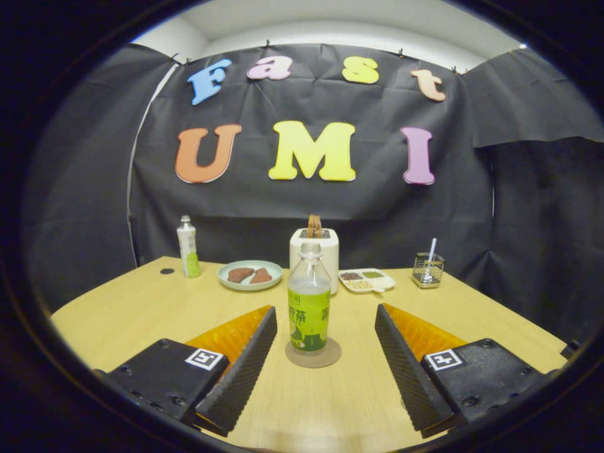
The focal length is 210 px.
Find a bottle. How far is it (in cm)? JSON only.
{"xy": [309, 300], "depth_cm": 24.5}
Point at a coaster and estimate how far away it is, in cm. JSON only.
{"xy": [313, 354], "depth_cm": 26.5}
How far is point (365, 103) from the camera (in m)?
0.736
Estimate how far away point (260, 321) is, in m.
0.118
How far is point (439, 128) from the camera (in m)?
0.758
